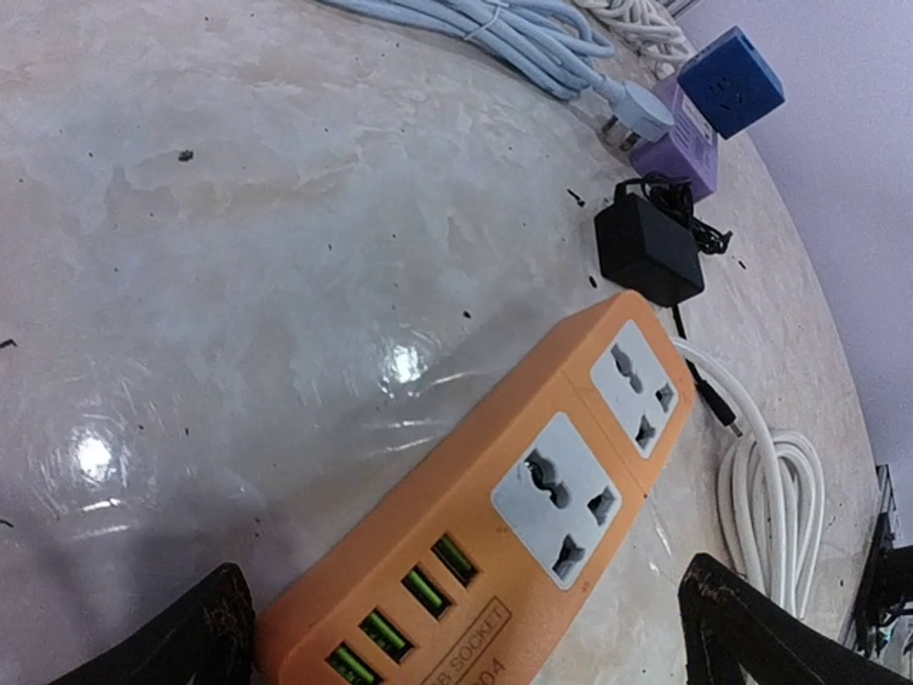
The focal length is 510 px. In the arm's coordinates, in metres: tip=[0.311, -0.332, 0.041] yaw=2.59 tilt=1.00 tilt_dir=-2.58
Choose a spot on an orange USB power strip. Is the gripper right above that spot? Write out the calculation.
Orange USB power strip: pixel (461, 581)
Spot straight below the gripper: (460, 592)
Error right in the image ≈ 0.001 m
Error up in the image ≈ 0.002 m
Image right, in the arm's axes = (cos(yaw), sin(yaw)) = (cos(2.59), sin(2.59)) = (-0.852, 0.524)
Image up, in the arm's axes = (-sin(yaw), cos(yaw)) = (-0.524, -0.852)
Move = error right · image right + error up · image up = 0.001 · (-0.852, 0.524) + 0.002 · (-0.524, -0.852) = (-0.002, -0.001) m
Goal = tip + move = (0.311, -0.332) + (-0.002, -0.001) = (0.309, -0.333) m
Length of the move = √((-0.002)² + (-0.001)²) = 0.002 m
Lined up (within 0.02 m)? 0.002 < 0.02, so yes
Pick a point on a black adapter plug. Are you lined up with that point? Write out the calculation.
Black adapter plug: pixel (648, 253)
Spot straight below the gripper: (460, 592)
Error right in the image ≈ 0.100 m
Error up in the image ≈ 0.119 m
Image right, in the arm's axes = (cos(yaw), sin(yaw)) = (cos(2.59), sin(2.59)) = (-0.852, 0.524)
Image up, in the arm's axes = (-sin(yaw), cos(yaw)) = (-0.524, -0.852)
Move = error right · image right + error up · image up = 0.100 · (-0.852, 0.524) + 0.119 · (-0.524, -0.852) = (-0.148, -0.049) m
Goal = tip + move = (0.311, -0.332) + (-0.148, -0.049) = (0.163, -0.381) m
Length of the move = √((-0.148)² + (-0.049)²) = 0.156 m
Lined up (within 0.02 m)? 0.156 ≥ 0.02, so no
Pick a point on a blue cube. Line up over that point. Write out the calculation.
Blue cube: pixel (728, 79)
Spot straight below the gripper: (460, 592)
Error right in the image ≈ 0.206 m
Error up in the image ≈ 0.287 m
Image right, in the arm's axes = (cos(yaw), sin(yaw)) = (cos(2.59), sin(2.59)) = (-0.852, 0.524)
Image up, in the arm's axes = (-sin(yaw), cos(yaw)) = (-0.524, -0.852)
Move = error right · image right + error up · image up = 0.206 · (-0.852, 0.524) + 0.287 · (-0.524, -0.852) = (-0.326, -0.137) m
Goal = tip + move = (0.311, -0.332) + (-0.326, -0.137) = (-0.015, -0.469) m
Length of the move = √((-0.326)² + (-0.137)²) = 0.354 m
Lined up before moving (within 0.02 m)? 0.354 ≥ 0.02, so no
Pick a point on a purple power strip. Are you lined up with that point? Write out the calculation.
Purple power strip: pixel (686, 153)
Spot straight below the gripper: (460, 592)
Error right in the image ≈ 0.159 m
Error up in the image ≈ 0.207 m
Image right, in the arm's axes = (cos(yaw), sin(yaw)) = (cos(2.59), sin(2.59)) = (-0.852, 0.524)
Image up, in the arm's axes = (-sin(yaw), cos(yaw)) = (-0.524, -0.852)
Move = error right · image right + error up · image up = 0.159 · (-0.852, 0.524) + 0.207 · (-0.524, -0.852) = (-0.244, -0.093) m
Goal = tip + move = (0.311, -0.332) + (-0.244, -0.093) = (0.067, -0.425) m
Length of the move = √((-0.244)² + (-0.093)²) = 0.261 m
Lined up (within 0.02 m)? 0.261 ≥ 0.02, so no
